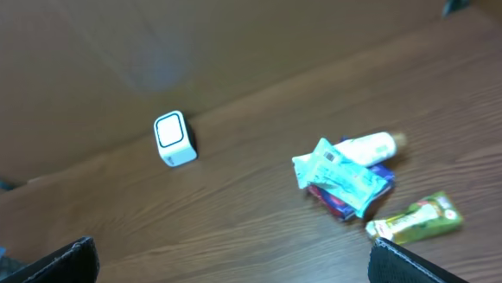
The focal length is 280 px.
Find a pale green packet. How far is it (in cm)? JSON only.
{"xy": [334, 173], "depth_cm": 49.2}
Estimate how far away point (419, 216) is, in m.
0.449
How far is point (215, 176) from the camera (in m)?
0.707
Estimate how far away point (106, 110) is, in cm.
80.2
